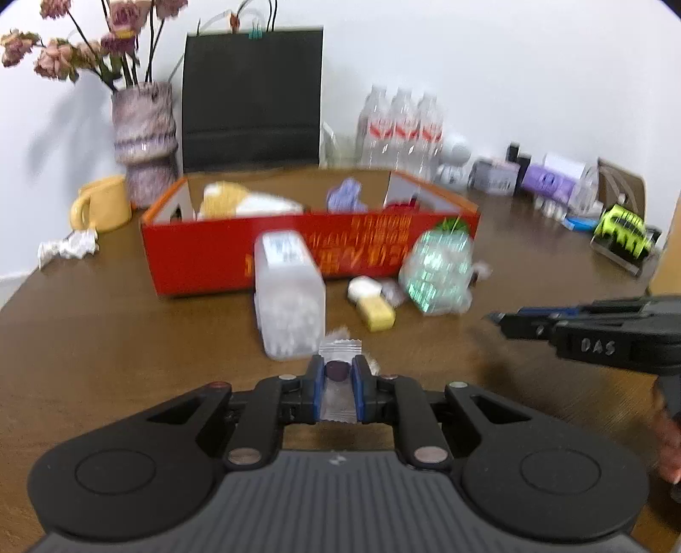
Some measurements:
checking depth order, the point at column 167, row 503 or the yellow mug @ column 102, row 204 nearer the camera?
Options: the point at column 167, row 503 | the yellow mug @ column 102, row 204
the point at column 167, row 503
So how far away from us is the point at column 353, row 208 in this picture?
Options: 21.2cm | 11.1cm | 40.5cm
40.5cm
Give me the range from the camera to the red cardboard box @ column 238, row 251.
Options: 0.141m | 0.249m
0.249m
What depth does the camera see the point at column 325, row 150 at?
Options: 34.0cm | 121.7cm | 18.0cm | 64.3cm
64.3cm
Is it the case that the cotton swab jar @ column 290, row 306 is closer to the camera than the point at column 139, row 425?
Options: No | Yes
No
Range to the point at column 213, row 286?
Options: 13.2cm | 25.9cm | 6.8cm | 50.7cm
25.9cm
